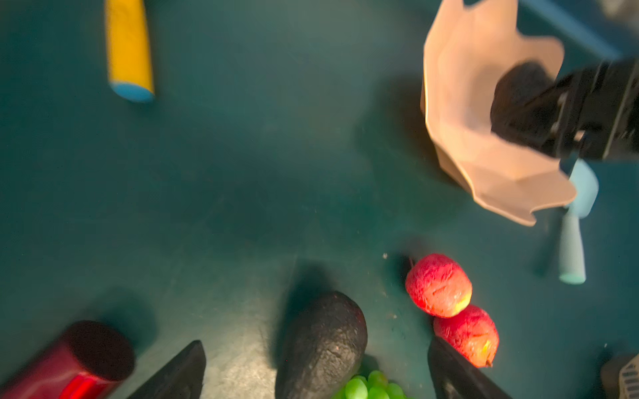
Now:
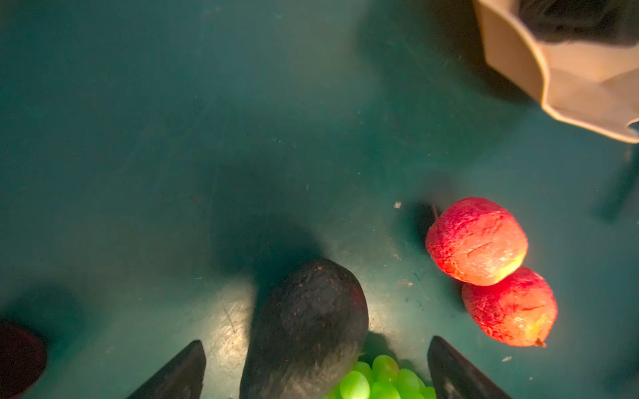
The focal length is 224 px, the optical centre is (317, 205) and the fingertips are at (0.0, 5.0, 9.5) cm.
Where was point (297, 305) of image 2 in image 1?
[322, 321]
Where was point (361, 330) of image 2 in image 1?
[363, 342]
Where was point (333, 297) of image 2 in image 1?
[346, 315]
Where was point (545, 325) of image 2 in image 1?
[491, 350]
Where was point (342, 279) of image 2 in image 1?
[351, 305]
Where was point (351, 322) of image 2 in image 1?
[357, 334]
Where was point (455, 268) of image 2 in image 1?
[425, 303]
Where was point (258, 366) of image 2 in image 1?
[292, 365]
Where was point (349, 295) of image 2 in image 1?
[356, 316]
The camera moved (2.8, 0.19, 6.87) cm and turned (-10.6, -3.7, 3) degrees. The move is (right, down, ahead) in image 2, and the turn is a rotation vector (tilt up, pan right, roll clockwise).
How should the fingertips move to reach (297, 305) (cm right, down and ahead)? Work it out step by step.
Match in image 1: (322, 321)
Lens distortion: small
Without the rotation = (322, 321) rotated by (10.6, 3.7, -3) degrees = (340, 272)
Shift in x = 340 - 297 = 43 px
Pixels from centre = 340 - 317 = 23 px
Depth = (focal length * move right - pixels from centre * move ahead) / shift = (224 * 2.8 - 23 * 6.87) / 43 = (627.2 - 158.01) / 43 = 469.19 / 43 = 10.9 cm
Right of the camera ~ -0.9 cm
Down from the camera ~ 4.6 cm
From the fingertips = (right, down, depth) - fingertips = (-0.9, 4.6, 10.9) - (0.0, 5.0, 9.5) = (-0.9, -0.4, 1.4) cm
Between the fingers? maybe
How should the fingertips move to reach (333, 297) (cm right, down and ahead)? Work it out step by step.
Match in image 1: (346, 315)
Lens distortion: small, but non-square pixels can throw off triangulation
Depth ~ 11.5 cm
Right of the camera ~ 0.9 cm
Down from the camera ~ 4.4 cm
From the fingertips = (right, down, depth) - fingertips = (0.9, 4.4, 11.5) - (0.0, 5.0, 9.5) = (0.9, -0.6, 2.0) cm
Between the fingers? no
